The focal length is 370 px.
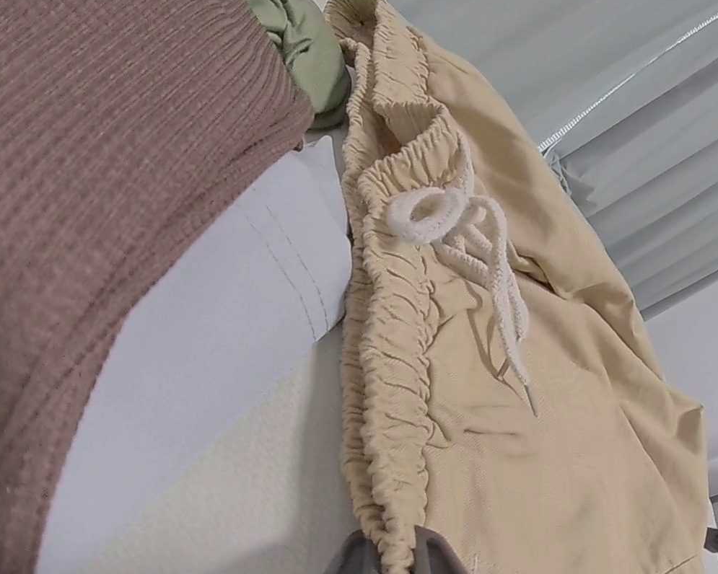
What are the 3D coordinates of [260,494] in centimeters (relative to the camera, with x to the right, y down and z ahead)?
(-2.1, 4.2, 6.8)

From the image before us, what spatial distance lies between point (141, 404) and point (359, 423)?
51 mm

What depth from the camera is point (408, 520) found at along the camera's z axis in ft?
0.239

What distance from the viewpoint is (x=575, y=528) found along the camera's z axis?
125 mm

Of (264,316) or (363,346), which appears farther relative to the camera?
(363,346)

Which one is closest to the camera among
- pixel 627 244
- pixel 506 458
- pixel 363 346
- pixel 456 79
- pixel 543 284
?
pixel 363 346

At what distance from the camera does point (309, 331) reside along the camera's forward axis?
0.090m

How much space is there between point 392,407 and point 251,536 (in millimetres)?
45

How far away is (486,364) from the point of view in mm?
140

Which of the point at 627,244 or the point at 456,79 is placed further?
the point at 627,244

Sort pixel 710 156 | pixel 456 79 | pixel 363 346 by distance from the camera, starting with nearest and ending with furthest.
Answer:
pixel 363 346 < pixel 456 79 < pixel 710 156

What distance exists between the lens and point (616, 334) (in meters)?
0.242

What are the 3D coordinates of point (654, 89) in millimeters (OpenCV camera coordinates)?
(963, -704, 972)

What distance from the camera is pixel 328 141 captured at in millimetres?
141

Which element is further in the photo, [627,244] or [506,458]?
[627,244]

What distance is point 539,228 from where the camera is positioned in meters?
0.179

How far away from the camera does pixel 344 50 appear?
0.178 meters

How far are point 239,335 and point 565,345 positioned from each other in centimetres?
21.9

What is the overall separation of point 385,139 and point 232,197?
0.327 ft

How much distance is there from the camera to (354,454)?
84mm

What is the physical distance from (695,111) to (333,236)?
5.251 ft

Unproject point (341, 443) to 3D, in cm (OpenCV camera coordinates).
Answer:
(-0.5, 3.8, 8.7)

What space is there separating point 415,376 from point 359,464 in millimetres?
30
